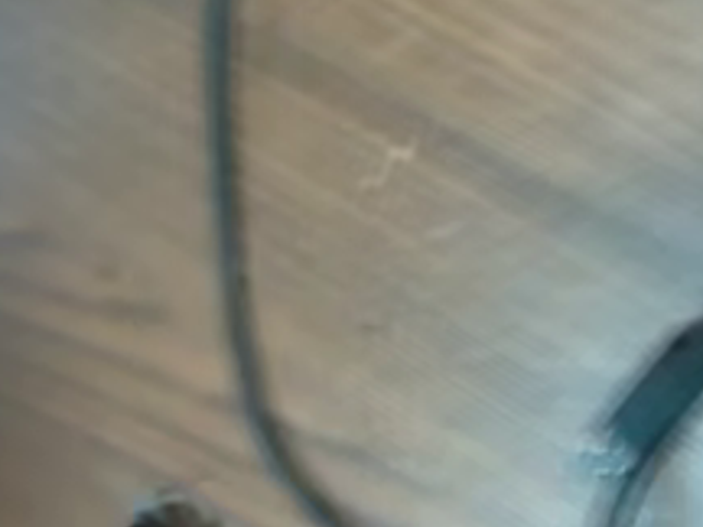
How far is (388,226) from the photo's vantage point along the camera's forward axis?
0.246 meters

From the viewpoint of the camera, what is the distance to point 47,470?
36.7 cm

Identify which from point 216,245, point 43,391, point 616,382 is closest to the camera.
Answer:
point 616,382

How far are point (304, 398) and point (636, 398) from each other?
0.311ft

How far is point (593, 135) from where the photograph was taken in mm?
206

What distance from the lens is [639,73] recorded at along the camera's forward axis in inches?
7.69

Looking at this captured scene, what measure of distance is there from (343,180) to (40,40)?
0.104 m

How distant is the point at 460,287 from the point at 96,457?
0.518ft

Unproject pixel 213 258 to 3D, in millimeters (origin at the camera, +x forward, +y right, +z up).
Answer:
(286, -34, 2)

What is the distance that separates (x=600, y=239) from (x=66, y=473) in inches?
8.42

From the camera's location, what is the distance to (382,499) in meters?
0.276

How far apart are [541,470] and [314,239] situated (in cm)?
7.7

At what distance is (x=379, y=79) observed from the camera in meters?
0.234

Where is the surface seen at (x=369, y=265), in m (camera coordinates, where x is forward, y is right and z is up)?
(0.254, 0.005, 0.000)

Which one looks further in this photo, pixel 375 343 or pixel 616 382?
pixel 375 343

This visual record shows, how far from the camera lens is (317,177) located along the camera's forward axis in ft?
0.836

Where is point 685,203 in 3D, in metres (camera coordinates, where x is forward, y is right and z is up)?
(0.198, 0.065, 0.012)

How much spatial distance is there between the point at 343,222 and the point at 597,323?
6.7cm

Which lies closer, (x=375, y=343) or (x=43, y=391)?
(x=375, y=343)

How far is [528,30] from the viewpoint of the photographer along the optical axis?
20.7cm

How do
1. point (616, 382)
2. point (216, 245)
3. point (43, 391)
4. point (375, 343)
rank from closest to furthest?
point (616, 382) < point (375, 343) < point (216, 245) < point (43, 391)

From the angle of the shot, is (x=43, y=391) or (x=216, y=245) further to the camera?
(x=43, y=391)

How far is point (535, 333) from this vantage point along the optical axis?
231 millimetres
